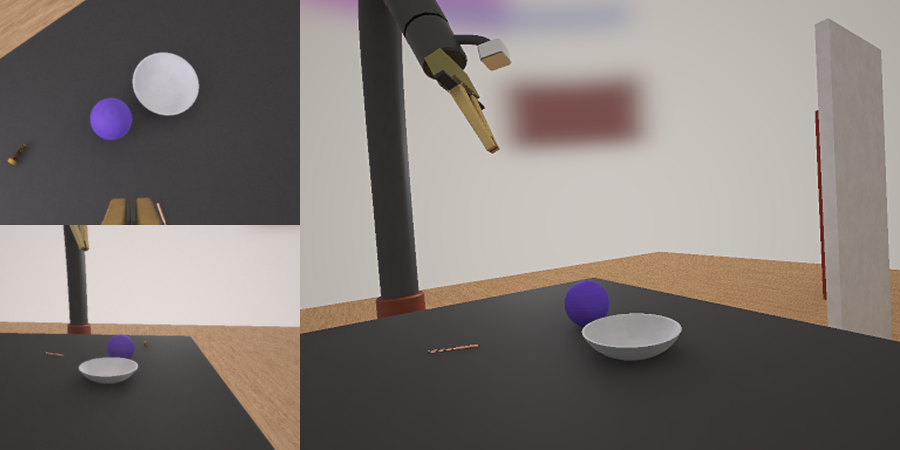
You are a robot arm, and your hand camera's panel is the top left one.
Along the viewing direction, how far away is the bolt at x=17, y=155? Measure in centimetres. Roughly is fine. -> 36 centimetres
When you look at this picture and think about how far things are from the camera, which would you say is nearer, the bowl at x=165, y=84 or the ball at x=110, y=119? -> the ball
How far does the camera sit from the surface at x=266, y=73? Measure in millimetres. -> 493 millimetres
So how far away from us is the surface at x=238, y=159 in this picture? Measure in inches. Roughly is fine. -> 17 inches
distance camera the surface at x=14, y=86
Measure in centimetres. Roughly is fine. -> 40 centimetres
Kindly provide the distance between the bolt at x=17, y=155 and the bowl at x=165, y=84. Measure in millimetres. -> 282 millimetres
